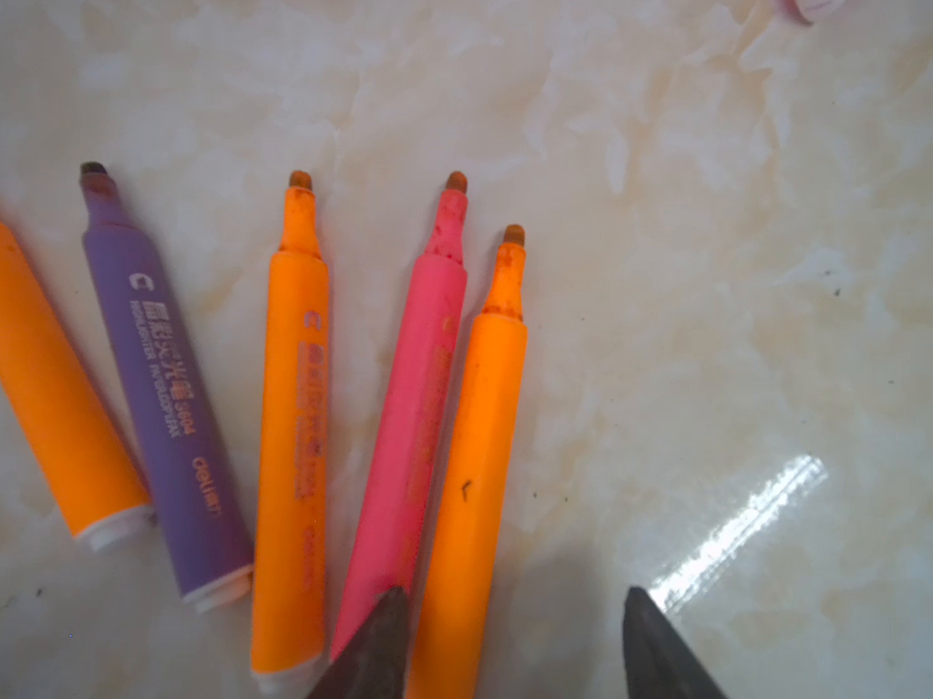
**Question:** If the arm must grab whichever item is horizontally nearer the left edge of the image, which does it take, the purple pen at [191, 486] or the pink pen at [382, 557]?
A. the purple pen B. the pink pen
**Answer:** A

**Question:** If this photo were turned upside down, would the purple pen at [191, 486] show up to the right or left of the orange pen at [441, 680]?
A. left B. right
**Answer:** B

